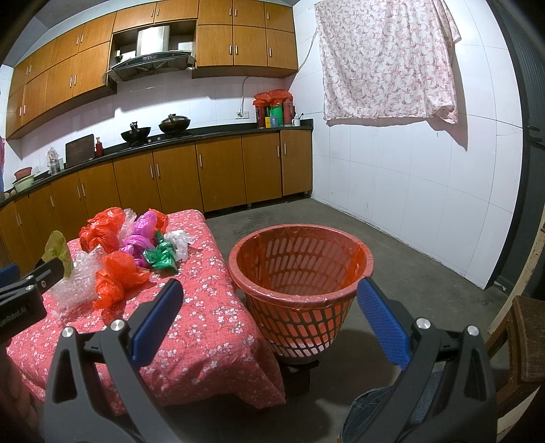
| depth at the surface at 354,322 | 28.1 in |
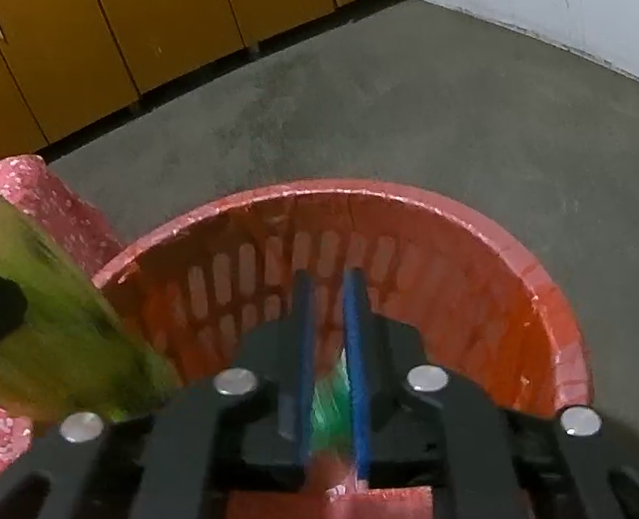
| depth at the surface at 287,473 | 2.8 in |
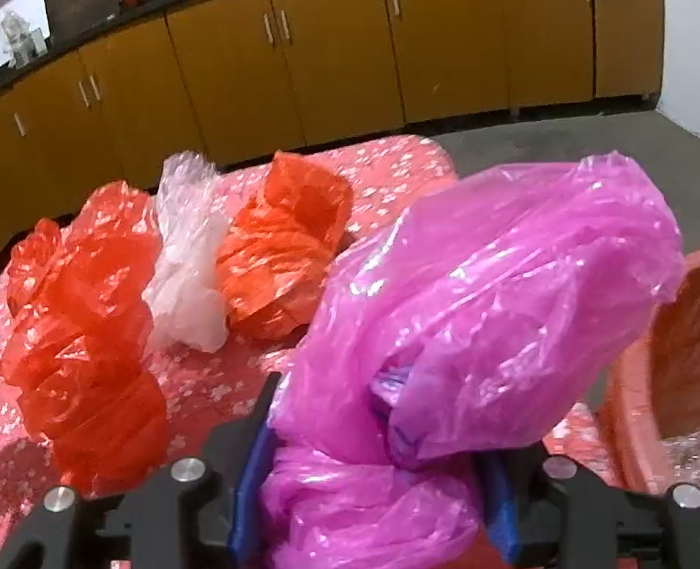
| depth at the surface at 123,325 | 6.8 in |
